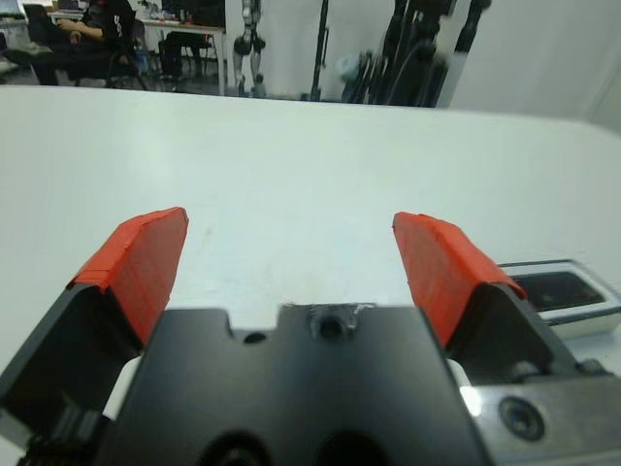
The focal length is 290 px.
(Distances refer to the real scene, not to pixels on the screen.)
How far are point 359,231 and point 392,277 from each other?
2.86 inches

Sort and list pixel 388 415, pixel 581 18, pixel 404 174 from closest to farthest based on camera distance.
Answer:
pixel 388 415 < pixel 404 174 < pixel 581 18

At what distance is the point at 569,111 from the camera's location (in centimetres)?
213.9

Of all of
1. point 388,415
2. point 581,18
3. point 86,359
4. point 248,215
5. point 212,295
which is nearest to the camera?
point 388,415

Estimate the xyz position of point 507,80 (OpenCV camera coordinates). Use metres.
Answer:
(1.555, -1.179, 2.075)

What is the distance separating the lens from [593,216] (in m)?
0.406

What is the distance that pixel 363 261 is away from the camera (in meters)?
0.288

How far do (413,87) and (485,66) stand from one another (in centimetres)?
98.0

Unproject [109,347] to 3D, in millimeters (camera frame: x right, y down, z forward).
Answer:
(-50, 28, 80)

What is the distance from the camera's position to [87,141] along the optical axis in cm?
43.5

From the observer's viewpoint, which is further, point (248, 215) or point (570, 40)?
point (570, 40)

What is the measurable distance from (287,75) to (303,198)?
2349 mm

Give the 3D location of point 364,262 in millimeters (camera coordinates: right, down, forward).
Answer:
(71, 18, 287)

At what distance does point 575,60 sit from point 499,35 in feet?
1.974

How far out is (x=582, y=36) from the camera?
184.6 cm

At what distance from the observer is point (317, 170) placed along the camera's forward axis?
0.438 meters

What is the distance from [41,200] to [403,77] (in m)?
1.658

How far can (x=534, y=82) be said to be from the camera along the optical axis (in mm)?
2061

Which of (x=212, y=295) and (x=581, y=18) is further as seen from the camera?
(x=581, y=18)

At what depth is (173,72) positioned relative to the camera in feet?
9.090

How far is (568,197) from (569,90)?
2494 millimetres

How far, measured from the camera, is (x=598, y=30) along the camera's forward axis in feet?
5.929
